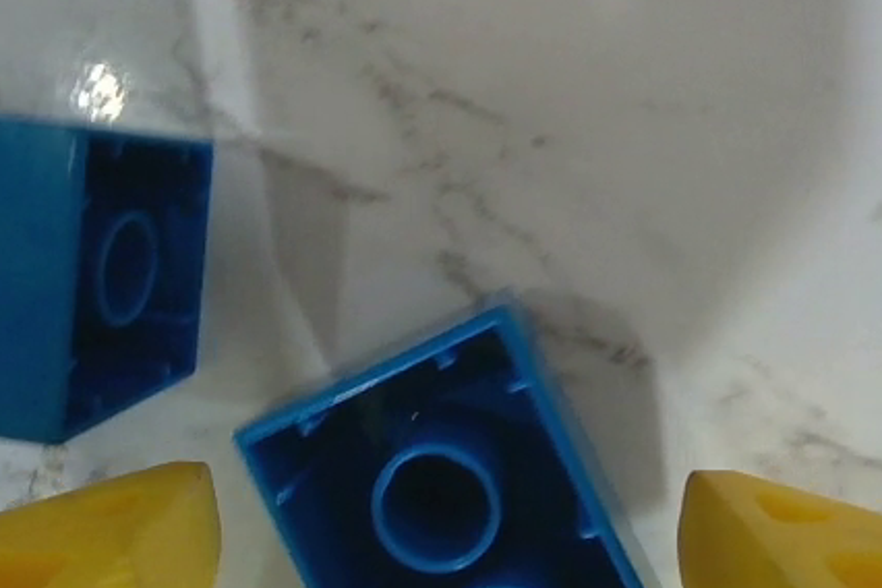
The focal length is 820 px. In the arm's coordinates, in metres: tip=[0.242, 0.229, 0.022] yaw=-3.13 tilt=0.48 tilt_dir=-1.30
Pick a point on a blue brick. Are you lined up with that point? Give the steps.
Blue brick: at (446, 518)
Spot straight below the gripper: (450, 509)
Error right in the image ≈ 0.000 m
Error up in the image ≈ 0.001 m
Image right, in the arm's axes = (cos(yaw), sin(yaw)) = (cos(-3.13), sin(-3.13)) = (-1.000, -0.012)
Image up, in the arm's axes = (-sin(yaw), cos(yaw)) = (0.012, -1.000)
Move = error right × image right + error up × image up = 0.000 × (-1.000, -0.012) + 0.001 × (0.012, -1.000) = (0.000, -0.001) m
Target = tip + move = (0.242, 0.229) + (0.000, -0.001) = (0.242, 0.228) m
Length of the move = √(0.000² + (-0.001)²) = 0.001 m
Lined up (within 0.02 m)? 0.001 < 0.02, so yes
